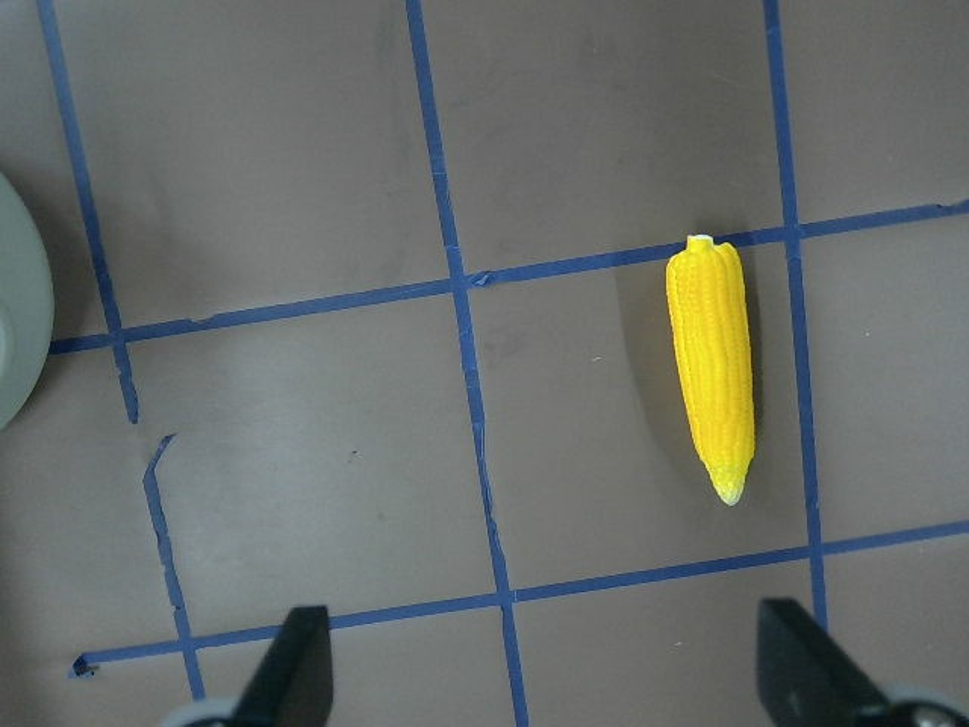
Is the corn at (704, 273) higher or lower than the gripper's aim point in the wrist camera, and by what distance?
up 86 mm

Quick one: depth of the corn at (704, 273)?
451 mm

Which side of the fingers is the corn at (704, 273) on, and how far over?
right 125 mm

